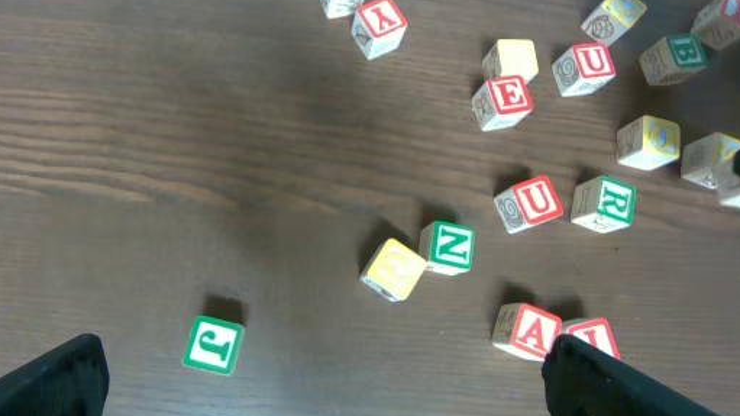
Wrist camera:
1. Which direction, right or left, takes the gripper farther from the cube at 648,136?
left
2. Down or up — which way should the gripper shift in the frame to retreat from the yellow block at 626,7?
down
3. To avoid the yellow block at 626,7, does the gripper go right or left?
left
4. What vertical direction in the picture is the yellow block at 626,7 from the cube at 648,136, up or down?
up
